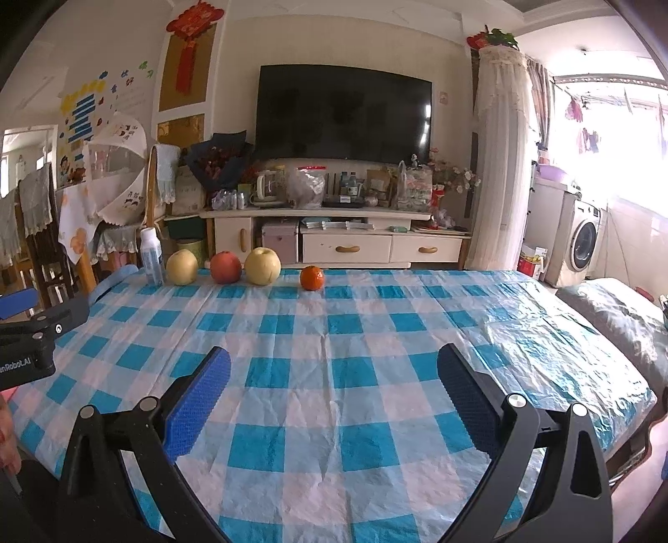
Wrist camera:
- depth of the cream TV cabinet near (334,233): 153 centimeters
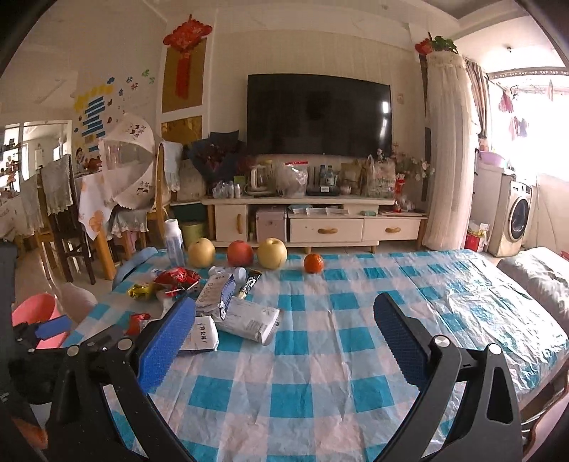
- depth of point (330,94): 148 centimeters
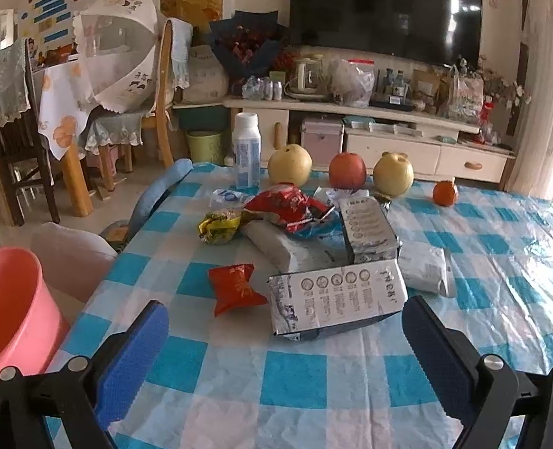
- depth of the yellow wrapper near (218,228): 37 centimeters
